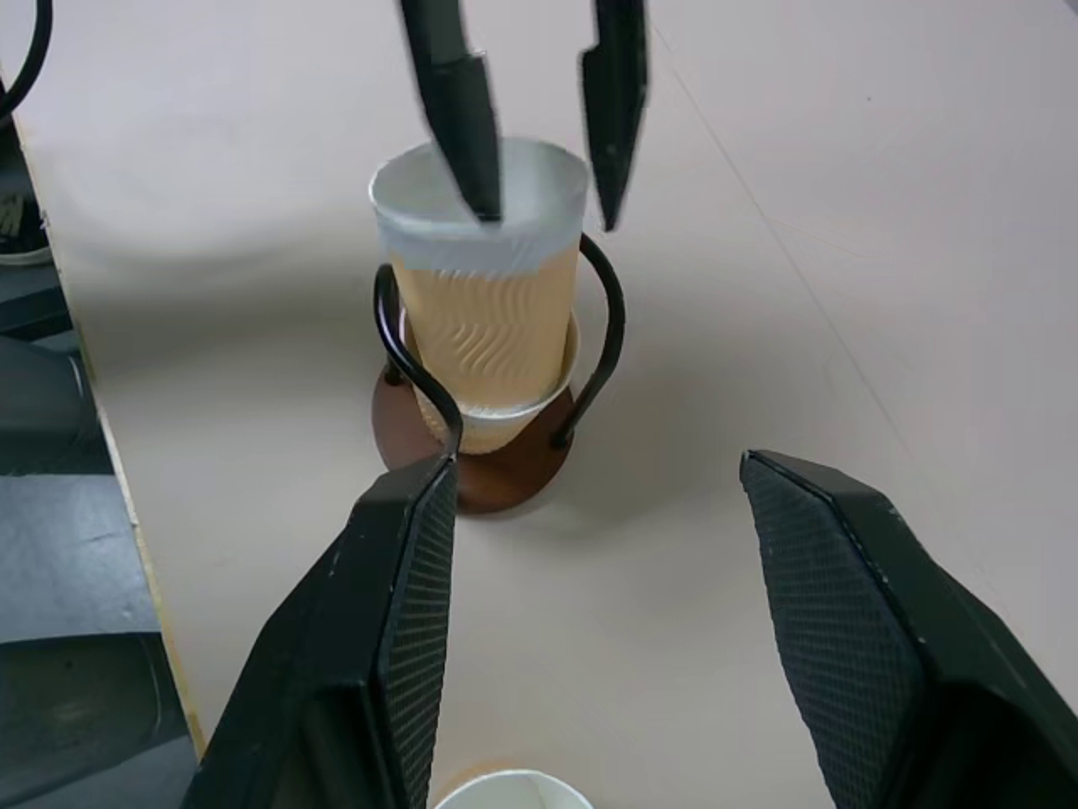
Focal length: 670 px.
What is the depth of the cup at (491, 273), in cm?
22.9
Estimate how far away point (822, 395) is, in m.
0.39
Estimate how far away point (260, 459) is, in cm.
32.6
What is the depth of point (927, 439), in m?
0.39
